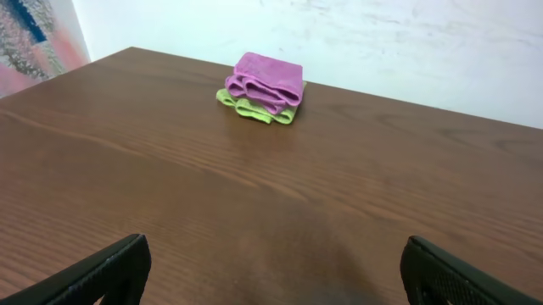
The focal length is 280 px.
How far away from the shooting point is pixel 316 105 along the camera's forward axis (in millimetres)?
530

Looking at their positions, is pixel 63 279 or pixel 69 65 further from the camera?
pixel 69 65

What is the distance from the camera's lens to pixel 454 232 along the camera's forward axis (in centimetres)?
31.0

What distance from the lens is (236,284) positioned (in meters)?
0.243

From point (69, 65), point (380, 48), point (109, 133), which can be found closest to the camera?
point (109, 133)

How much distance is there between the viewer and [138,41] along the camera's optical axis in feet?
2.389

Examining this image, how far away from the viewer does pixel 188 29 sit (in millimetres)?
665

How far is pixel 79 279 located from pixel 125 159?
33.3cm

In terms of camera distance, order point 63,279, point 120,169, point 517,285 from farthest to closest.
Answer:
point 120,169 → point 517,285 → point 63,279

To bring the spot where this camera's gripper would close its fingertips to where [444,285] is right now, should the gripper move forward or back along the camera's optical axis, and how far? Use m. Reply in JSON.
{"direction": "back", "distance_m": 0.022}

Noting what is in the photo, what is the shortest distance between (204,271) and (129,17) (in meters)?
0.707

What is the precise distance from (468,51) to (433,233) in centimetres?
40.7

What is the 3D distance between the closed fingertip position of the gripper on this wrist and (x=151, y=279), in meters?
0.195

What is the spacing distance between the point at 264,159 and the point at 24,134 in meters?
0.341

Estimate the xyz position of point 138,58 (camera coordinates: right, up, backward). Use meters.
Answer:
(-0.319, 0.224, -0.646)

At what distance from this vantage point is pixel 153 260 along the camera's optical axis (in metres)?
0.253

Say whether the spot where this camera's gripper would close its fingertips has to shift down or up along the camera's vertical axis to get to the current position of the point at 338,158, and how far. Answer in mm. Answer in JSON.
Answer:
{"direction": "up", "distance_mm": 26}

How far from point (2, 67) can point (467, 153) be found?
1.003 metres

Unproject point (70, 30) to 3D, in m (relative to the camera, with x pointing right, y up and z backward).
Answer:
(-0.568, 0.342, -0.761)

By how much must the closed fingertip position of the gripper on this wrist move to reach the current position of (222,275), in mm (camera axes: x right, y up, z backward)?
(-45, -77, -153)

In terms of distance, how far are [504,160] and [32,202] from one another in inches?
25.43

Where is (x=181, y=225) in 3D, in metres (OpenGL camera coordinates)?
(-0.097, -0.076, -0.286)

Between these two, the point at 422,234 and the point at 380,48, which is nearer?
the point at 422,234

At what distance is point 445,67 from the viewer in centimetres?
54.6

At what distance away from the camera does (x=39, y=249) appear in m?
0.252

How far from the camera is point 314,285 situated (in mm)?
248

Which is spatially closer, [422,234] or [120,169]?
[422,234]
